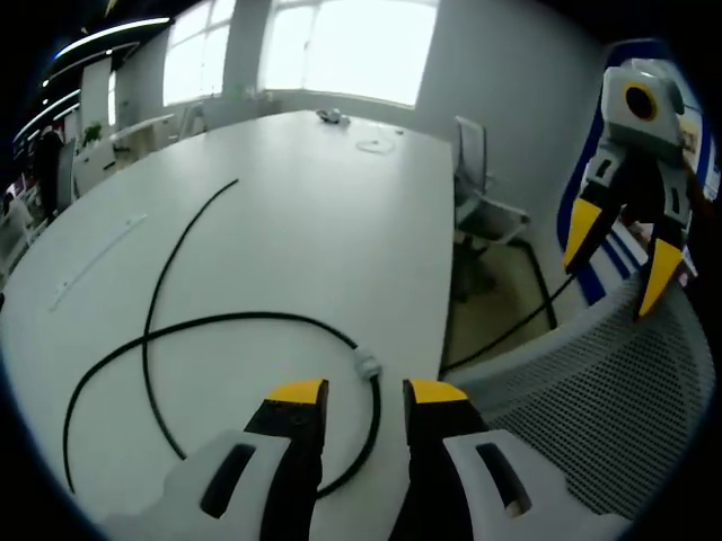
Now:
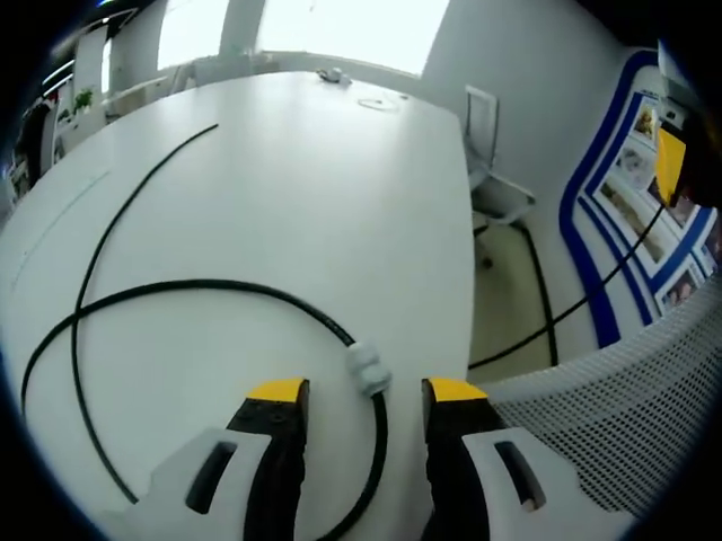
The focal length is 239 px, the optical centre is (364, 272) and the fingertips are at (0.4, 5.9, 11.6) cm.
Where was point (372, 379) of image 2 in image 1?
[369, 367]
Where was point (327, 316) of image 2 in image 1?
[338, 330]
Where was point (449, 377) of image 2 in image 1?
[428, 377]
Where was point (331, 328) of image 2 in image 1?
[342, 338]
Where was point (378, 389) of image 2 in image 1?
[374, 373]
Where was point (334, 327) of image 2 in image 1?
[344, 337]
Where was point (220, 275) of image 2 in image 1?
[256, 308]
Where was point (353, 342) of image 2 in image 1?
[356, 346]
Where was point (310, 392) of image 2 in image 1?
[329, 392]
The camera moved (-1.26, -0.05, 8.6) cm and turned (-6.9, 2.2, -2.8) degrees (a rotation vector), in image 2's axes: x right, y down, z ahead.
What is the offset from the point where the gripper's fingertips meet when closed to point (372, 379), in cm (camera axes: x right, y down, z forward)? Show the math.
In image 1: (369, 367)
Lens distortion: small
Without the rotation = (369, 367) rotated by (6.9, -2.2, 2.8) degrees = (356, 335)
Shift in y = 335 - 379 = -44 px
Pixels from centre = 335 - 272 = 63 px
Depth = (focal length · move down - pixels from centre · move ahead) / shift = (239 · (-0.05) - 63 · 8.6) / (-44) = (-11.95 - 541.8) / (-44) = -553.75 / (-44) = 12.6 cm
Right of the camera ≈ 0.5 cm
Down from the camera ≈ 6.0 cm
From the fingertips = (right, down, depth) - fingertips = (0.5, 6.0, 12.6) - (0.4, 5.9, 11.6) = (0.1, 0.1, 1.0) cm
Would closing now pinch that exact spot? maybe
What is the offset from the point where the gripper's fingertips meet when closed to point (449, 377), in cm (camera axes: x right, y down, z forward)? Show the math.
In image 1: (428, 377)
Lens distortion: too large to triangulate
Depth by eye ≈ 15.3 cm
Right of the camera ≈ 6.1 cm
Down from the camera ≈ 7.5 cm
From the fingertips = (right, down, depth) - fingertips = (6.1, 7.5, 15.3) - (0.4, 5.9, 11.6) = (5.7, 1.6, 3.7) cm
Would closing now pinch that exact spot? no
